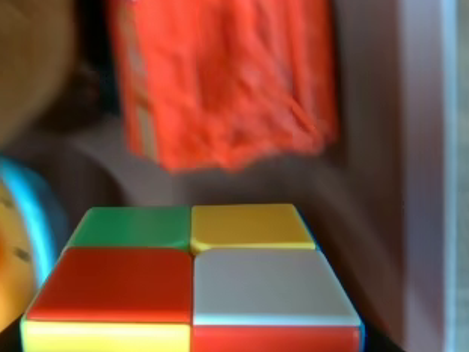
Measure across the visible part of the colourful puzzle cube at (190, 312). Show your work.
Real size ≈ 5.0 cm
Edge pixels: (27, 312), (355, 312)
Size in pixels = 355 − 27 = 328 px
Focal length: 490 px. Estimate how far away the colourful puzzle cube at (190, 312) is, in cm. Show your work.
Depth = focal length × real size / size in pixels = 490 × 5.0 / 328 = 7.5 cm
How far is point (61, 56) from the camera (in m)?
0.120
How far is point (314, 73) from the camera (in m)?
0.114
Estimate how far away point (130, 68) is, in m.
0.114
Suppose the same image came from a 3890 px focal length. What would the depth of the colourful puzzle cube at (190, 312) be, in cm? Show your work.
Depth = focal length × real size / size in pixels = 3890 × 5.0 / 328 = 59.3 cm
